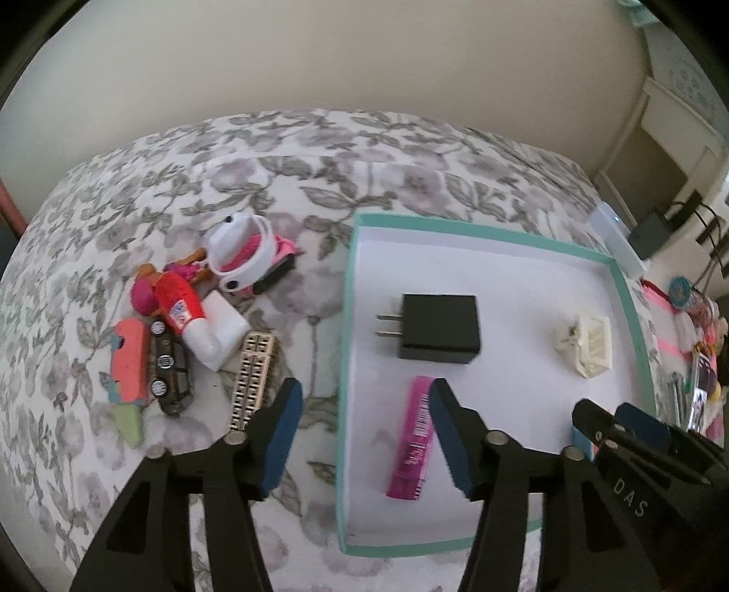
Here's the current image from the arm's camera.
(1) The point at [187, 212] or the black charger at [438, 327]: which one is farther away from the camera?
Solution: the point at [187, 212]
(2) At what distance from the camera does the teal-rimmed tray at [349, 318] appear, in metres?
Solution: 0.177 m
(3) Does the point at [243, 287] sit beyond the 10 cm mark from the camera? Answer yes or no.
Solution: yes
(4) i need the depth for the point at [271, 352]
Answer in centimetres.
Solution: 17.6 cm
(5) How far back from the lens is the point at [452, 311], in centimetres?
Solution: 17.3 cm
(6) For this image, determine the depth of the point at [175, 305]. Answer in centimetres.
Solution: 15.1 cm
